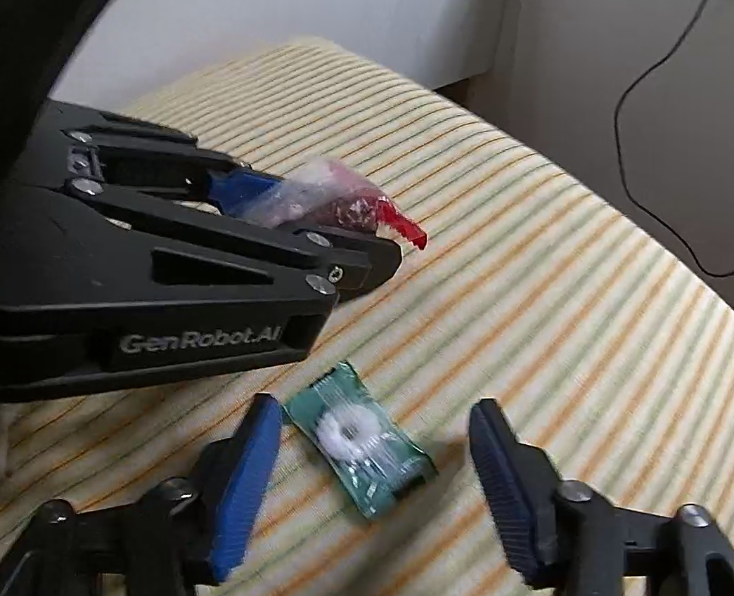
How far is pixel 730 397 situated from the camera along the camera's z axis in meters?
0.13

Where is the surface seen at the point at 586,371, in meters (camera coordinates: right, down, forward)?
(0.079, 0.027, 0.141)

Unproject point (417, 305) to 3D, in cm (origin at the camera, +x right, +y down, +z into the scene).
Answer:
(1.8, 0.3, 15.7)

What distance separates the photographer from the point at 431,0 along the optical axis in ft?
1.28

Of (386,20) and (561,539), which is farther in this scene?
(386,20)

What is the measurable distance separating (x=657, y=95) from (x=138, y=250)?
1.646 feet

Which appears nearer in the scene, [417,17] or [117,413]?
[117,413]

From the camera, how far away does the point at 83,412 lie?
0.13 meters

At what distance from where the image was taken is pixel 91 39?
0.22 m

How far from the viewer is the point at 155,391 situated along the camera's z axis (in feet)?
0.45

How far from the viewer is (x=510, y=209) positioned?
18.6 centimetres

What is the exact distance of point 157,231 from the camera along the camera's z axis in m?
0.09

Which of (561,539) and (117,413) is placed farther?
(117,413)

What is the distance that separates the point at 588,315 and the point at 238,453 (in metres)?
0.14

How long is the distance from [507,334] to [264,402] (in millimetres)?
89

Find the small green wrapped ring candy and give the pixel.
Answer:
(358,440)

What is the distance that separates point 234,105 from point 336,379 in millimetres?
191

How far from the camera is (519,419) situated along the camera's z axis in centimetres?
13.2
